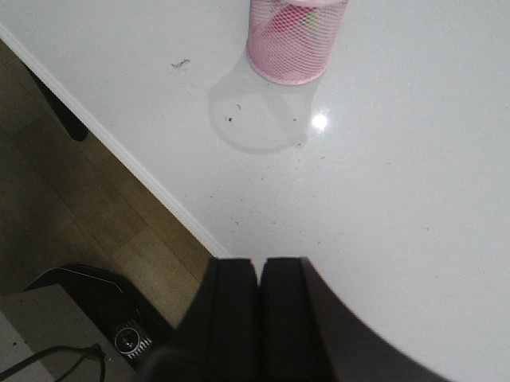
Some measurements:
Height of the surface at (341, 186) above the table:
0.0 cm
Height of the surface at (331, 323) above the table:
21.6 cm
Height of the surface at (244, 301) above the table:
20.7 cm
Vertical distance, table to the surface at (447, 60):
0.0 cm
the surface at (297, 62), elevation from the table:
3.1 cm
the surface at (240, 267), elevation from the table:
19.5 cm
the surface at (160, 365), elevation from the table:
22.2 cm
